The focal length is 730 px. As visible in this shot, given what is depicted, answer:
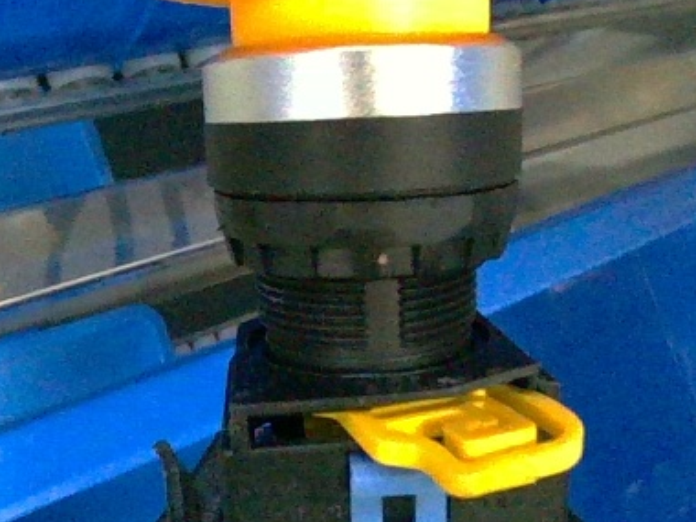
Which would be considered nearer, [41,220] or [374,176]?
[374,176]

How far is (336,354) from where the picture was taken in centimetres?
7.0

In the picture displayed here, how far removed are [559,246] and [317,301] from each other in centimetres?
15.9

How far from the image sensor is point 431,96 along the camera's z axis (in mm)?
64

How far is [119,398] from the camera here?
14.4 cm

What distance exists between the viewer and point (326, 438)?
68mm

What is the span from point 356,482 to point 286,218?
25mm

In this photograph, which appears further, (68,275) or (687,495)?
(687,495)

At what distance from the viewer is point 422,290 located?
0.07 meters

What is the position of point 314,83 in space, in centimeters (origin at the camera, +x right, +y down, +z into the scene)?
(-0.3, -1.5, 6.3)

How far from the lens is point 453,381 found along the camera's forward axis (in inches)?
2.71

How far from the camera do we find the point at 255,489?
0.07m

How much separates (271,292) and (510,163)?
26 mm

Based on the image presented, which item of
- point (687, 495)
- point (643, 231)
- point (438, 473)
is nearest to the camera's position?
point (438, 473)

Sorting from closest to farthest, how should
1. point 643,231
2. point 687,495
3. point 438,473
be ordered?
point 438,473
point 643,231
point 687,495

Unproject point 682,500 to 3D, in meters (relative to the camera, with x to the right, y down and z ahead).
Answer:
(0.207, 0.150, 0.457)

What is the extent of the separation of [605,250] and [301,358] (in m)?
0.17

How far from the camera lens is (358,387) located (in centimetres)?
6.8

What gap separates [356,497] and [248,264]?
0.079 feet

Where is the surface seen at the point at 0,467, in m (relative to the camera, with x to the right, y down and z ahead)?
(-0.065, 0.039, 0.130)

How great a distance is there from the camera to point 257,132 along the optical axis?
0.07 m

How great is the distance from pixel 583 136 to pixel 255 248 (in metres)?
0.44
